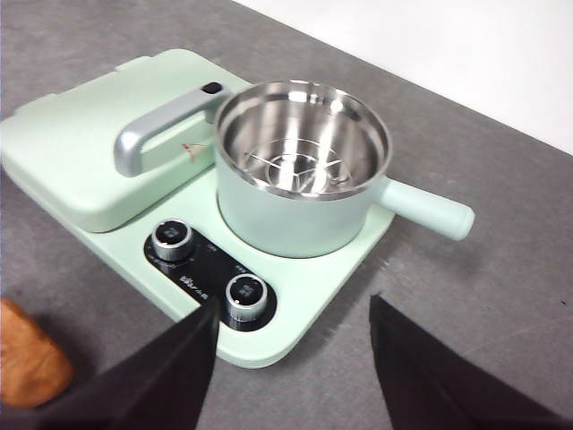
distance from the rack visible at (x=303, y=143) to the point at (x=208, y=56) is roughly 365 mm
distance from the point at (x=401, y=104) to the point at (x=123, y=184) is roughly 468 mm
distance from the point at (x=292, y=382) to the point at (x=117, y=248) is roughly 191 mm
